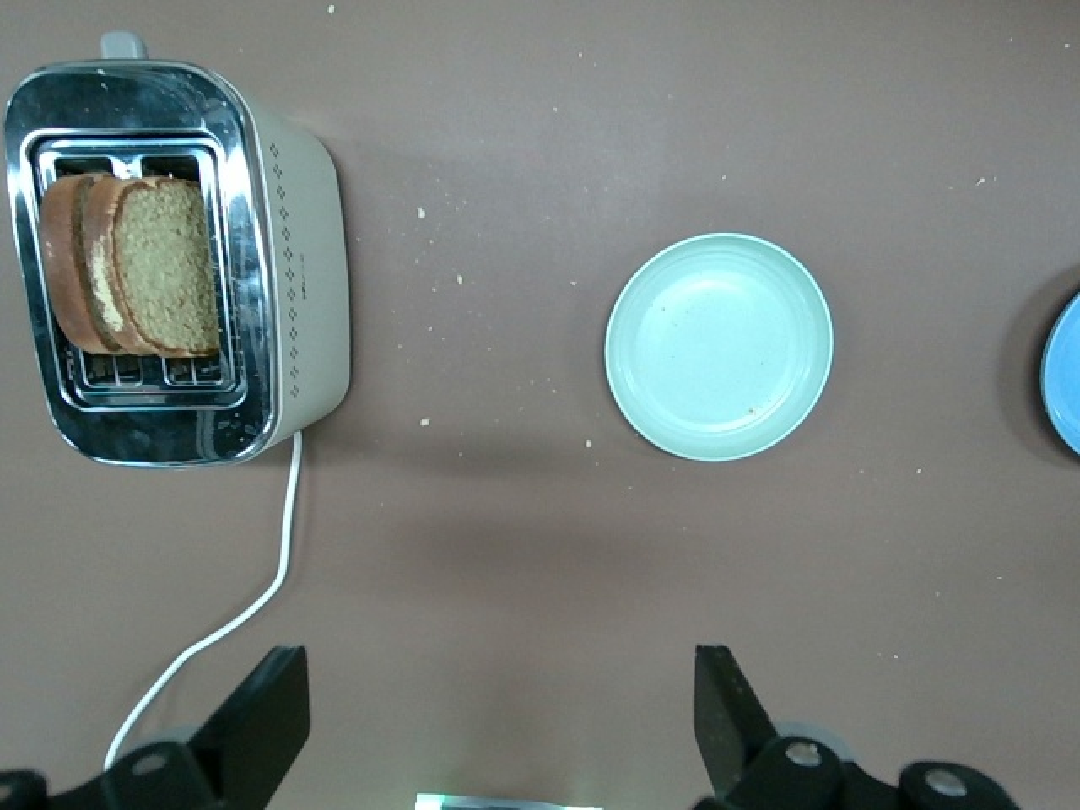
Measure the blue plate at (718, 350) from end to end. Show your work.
Actual span ≈ 19.8 cm
Endpoints: (719, 233), (719, 459)
Span in pixels = 459 - 233 = 226 px
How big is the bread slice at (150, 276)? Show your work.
Actual span ≈ 10.0 cm
Endpoints: (138, 178), (160, 354)
Span in pixels = √((160 - 138)² + (354 - 178)²) = 177 px
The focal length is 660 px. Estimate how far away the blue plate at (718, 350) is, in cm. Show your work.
Depth = focal length × actual span / span in pixels = 660 × 19.8 / 226 = 57.8 cm
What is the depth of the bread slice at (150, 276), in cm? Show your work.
Depth = focal length × actual span / span in pixels = 660 × 10.0 / 177 = 37.3 cm
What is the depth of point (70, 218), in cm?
35.3
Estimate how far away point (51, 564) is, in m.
0.62
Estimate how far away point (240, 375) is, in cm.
41.5
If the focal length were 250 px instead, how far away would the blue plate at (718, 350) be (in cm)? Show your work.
Depth = focal length × actual span / span in pixels = 250 × 19.8 / 226 = 21.9 cm
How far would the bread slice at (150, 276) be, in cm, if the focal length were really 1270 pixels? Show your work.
Depth = focal length × actual span / span in pixels = 1270 × 10.0 / 177 = 71.8 cm
